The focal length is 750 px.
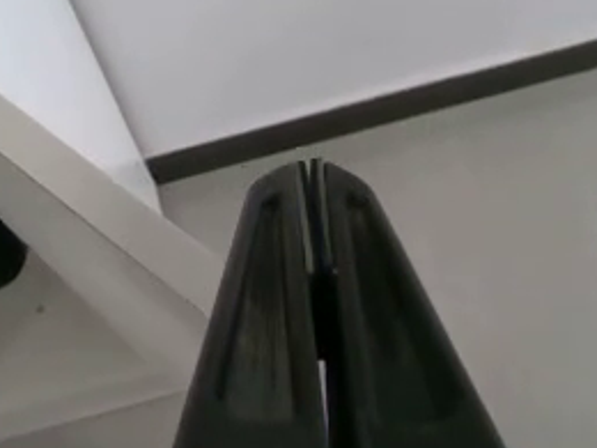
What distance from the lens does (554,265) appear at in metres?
1.109

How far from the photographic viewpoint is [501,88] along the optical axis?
1187mm

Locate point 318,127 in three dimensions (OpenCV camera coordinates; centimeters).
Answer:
(2.8, -15.0, 117.6)

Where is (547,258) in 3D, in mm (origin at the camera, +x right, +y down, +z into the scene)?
(358, 49, 1113)

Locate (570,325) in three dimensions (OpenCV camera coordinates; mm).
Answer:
(380, 142, 1082)

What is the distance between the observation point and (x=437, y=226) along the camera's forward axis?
3.688 feet

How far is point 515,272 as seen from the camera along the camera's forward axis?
1.106 m

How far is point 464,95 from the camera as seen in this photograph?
118.5 centimetres

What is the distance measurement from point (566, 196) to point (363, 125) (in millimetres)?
317

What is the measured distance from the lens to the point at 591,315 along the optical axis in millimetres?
1087

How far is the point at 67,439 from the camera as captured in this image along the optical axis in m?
1.041

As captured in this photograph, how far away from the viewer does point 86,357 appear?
936mm

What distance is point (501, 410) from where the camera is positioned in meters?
1.041

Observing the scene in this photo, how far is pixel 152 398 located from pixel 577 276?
628 mm
